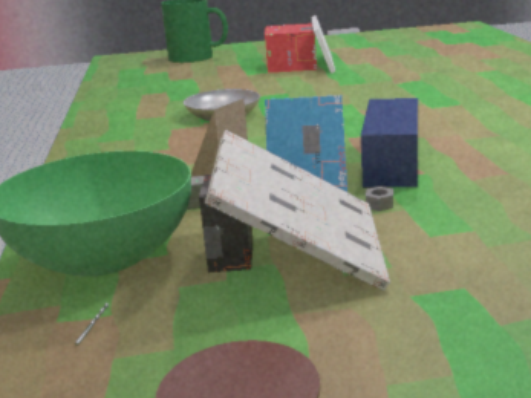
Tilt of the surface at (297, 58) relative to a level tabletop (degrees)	90
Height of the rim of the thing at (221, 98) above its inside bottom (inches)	0.7
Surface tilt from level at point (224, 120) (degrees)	90
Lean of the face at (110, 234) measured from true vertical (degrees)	11
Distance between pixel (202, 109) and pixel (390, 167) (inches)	13.4
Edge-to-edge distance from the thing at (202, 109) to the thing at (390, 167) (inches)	8.0
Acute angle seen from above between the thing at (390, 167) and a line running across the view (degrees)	79
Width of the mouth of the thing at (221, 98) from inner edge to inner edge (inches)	4.1
